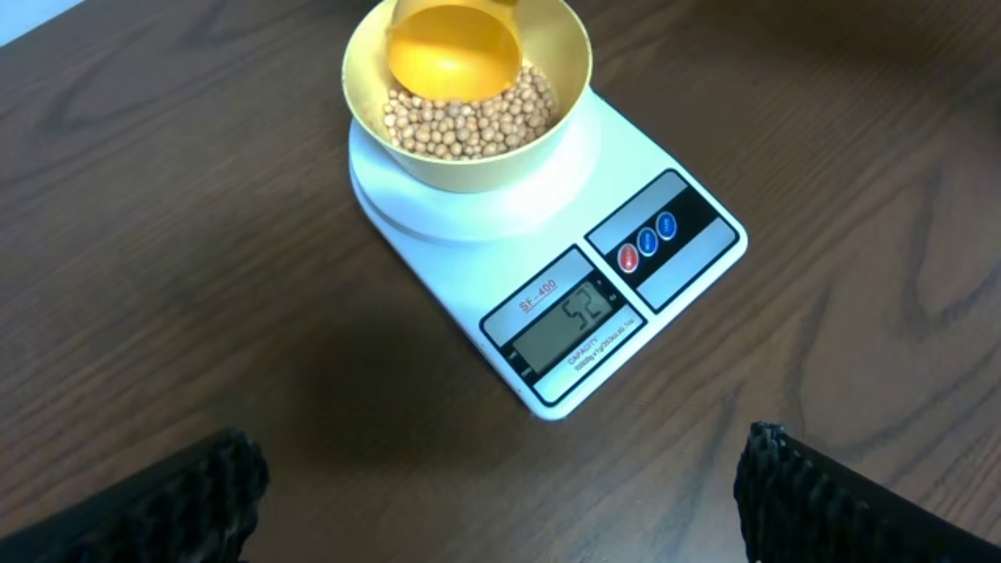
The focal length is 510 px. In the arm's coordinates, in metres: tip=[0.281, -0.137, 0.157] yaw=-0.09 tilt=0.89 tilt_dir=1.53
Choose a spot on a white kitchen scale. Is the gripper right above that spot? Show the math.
White kitchen scale: at (565, 260)
Going straight down, the gripper lands at: (520, 493)
Error right in the picture ≈ 0.025 m
Error up in the picture ≈ 0.112 m
Picture right, in the arm's axes = (cos(yaw), sin(yaw)) = (cos(-0.09), sin(-0.09)) = (0.996, -0.090)
Picture up, in the arm's axes = (-sin(yaw), cos(yaw)) = (0.090, 0.996)
Move = error right * picture right + error up * picture up = 0.025 * (0.996, -0.090) + 0.112 * (0.090, 0.996) = (0.035, 0.109) m
Goal = tip + move = (0.281, -0.137) + (0.035, 0.109) = (0.316, -0.028) m
Length of the move = sqrt(0.035^2 + 0.109^2) = 0.114 m
Lined up (within 0.02 m)? 0.114 >= 0.02, so no
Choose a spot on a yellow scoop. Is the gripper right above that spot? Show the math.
Yellow scoop: at (454, 49)
Going straight down, the gripper lands at: (520, 493)
Error right in the picture ≈ -0.030 m
Error up in the picture ≈ 0.204 m
Picture right, in the arm's axes = (cos(yaw), sin(yaw)) = (cos(-0.09), sin(-0.09)) = (0.996, -0.090)
Picture up, in the arm's axes = (-sin(yaw), cos(yaw)) = (0.090, 0.996)
Move = error right * picture right + error up * picture up = -0.030 * (0.996, -0.090) + 0.204 * (0.090, 0.996) = (-0.012, 0.206) m
Goal = tip + move = (0.281, -0.137) + (-0.012, 0.206) = (0.269, 0.069) m
Length of the move = sqrt((-0.012)^2 + 0.206^2) = 0.206 m
Lined up (within 0.02 m)? 0.206 >= 0.02, so no
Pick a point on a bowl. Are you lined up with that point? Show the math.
Bowl: at (554, 33)
Going straight down, the gripper lands at: (520, 493)
Error right in the picture ≈ 0.021 m
Error up in the picture ≈ 0.217 m
Picture right, in the arm's axes = (cos(yaw), sin(yaw)) = (cos(-0.09), sin(-0.09)) = (0.996, -0.090)
Picture up, in the arm's axes = (-sin(yaw), cos(yaw)) = (0.090, 0.996)
Move = error right * picture right + error up * picture up = 0.021 * (0.996, -0.090) + 0.217 * (0.090, 0.996) = (0.040, 0.214) m
Goal = tip + move = (0.281, -0.137) + (0.040, 0.214) = (0.321, 0.077) m
Length of the move = sqrt(0.040^2 + 0.214^2) = 0.218 m
Lined up (within 0.02 m)? 0.218 >= 0.02, so no
